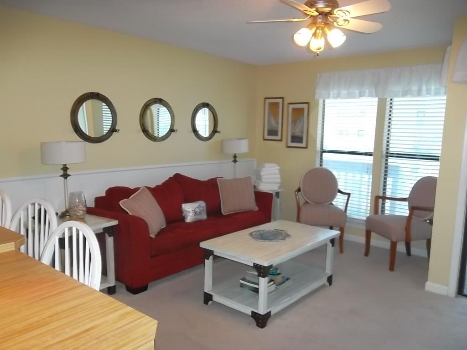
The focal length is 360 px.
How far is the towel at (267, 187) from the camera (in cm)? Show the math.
Opposite edges: (255, 186), (279, 187)
True size ≈ 32.6 cm
Size in the image = √((279 - 255)² + (187 - 186)²) = 24 px
Distance from the camera = focal length · true size / size in the image = 360 · 32.6 / 24 = 489.0 cm
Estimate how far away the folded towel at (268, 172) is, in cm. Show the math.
Opposite edges: (256, 172), (279, 171)
True size ≈ 31.2 cm
Size in the image = √((279 - 256)² + (172 - 171)²) = 23 px
Distance from the camera = focal length · true size / size in the image = 360 · 31.2 / 23 = 488.3 cm
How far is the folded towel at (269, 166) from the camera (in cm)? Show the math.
Opposite edges: (259, 167), (279, 167)
True size ≈ 26.5 cm
Size in the image = 279 - 259 = 20 px
Distance from the camera = focal length · true size / size in the image = 360 · 26.5 / 20 = 477.0 cm
